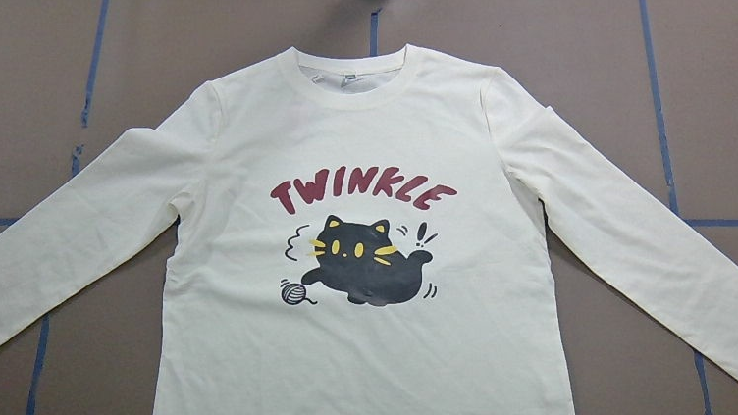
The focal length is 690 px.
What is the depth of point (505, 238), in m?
0.888
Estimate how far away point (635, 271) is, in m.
0.877
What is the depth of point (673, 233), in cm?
89.8
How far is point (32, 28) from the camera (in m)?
1.011
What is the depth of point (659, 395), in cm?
82.3
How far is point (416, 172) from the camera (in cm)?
92.3
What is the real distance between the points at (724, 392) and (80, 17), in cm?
103.1
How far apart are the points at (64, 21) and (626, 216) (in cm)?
85.7
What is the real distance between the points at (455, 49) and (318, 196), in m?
0.312
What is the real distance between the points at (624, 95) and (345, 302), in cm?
50.4
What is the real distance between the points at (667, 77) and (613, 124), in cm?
11.2
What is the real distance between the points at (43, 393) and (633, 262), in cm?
74.5
